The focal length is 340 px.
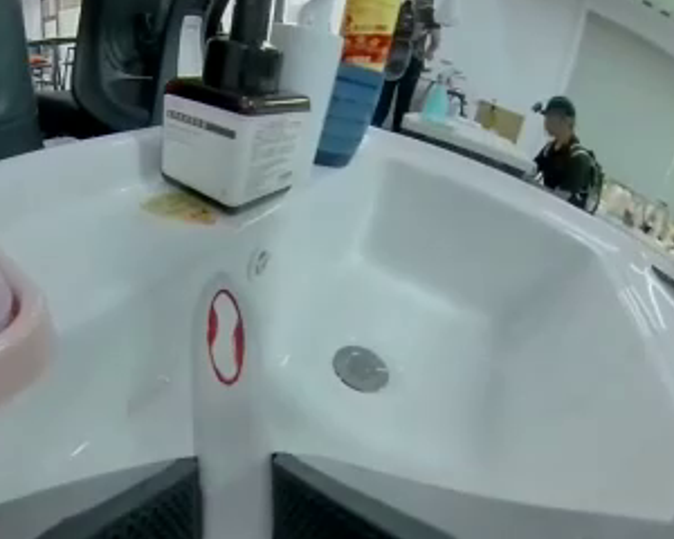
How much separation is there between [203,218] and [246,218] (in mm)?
27

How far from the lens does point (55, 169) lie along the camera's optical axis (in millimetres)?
134

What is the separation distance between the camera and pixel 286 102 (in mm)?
183

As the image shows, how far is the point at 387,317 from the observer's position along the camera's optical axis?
406mm

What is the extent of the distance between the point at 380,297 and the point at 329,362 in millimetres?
131

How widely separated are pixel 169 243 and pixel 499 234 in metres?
0.38

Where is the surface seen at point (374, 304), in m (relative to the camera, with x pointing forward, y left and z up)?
(0.417, -0.045, -0.042)

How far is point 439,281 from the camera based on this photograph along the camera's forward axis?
0.45 meters

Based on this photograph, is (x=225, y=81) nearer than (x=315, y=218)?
Yes

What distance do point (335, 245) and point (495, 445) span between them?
26.7 cm

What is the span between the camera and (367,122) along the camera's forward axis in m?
0.31

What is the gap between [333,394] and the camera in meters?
0.30

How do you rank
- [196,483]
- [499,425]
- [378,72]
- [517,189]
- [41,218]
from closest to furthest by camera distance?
[196,483] < [41,218] < [378,72] < [499,425] < [517,189]

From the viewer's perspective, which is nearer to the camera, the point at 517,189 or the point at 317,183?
the point at 317,183

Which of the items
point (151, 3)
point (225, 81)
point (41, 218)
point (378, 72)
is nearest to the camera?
point (41, 218)

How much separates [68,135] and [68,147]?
63.2 centimetres

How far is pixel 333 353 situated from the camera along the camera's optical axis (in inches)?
13.43

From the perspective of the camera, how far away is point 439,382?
0.35 metres

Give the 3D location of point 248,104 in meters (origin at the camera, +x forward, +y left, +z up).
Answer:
(0.160, 0.041, 0.085)

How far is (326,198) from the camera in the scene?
323 millimetres

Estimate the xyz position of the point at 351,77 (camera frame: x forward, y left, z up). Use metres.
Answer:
(0.269, -0.018, 0.158)

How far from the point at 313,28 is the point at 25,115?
1.423ft
